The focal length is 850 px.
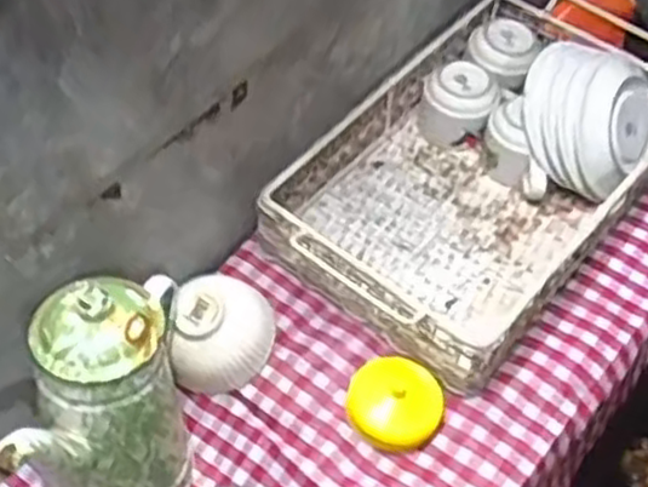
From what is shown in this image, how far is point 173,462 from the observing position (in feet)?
2.277

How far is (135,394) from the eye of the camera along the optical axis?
606 mm

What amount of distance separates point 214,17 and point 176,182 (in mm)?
143

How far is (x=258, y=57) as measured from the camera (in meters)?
0.713

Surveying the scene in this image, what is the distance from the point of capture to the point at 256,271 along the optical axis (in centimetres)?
83.4

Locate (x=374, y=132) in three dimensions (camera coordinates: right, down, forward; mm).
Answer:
(55, -120, 938)

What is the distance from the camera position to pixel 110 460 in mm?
640

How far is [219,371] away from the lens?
0.759 meters

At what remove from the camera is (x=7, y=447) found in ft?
1.764

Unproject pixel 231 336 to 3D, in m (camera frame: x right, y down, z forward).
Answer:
(-0.082, 0.083, 0.755)

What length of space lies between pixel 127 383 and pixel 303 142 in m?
0.347

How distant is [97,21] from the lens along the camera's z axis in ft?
1.745

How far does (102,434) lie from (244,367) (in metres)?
0.172

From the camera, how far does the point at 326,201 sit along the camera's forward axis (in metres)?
0.895

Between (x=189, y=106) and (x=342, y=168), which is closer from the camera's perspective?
(x=189, y=106)

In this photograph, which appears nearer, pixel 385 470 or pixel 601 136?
pixel 385 470

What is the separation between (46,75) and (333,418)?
38.5 cm

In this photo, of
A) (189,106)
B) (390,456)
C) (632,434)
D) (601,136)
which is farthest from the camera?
(632,434)

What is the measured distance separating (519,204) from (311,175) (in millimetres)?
216

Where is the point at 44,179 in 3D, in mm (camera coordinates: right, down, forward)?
(-189, -43, 569)

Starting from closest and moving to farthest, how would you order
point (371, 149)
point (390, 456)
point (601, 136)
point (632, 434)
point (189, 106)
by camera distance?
point (189, 106), point (390, 456), point (601, 136), point (371, 149), point (632, 434)

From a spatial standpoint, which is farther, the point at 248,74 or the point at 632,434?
the point at 632,434

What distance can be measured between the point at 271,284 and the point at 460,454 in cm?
23.7
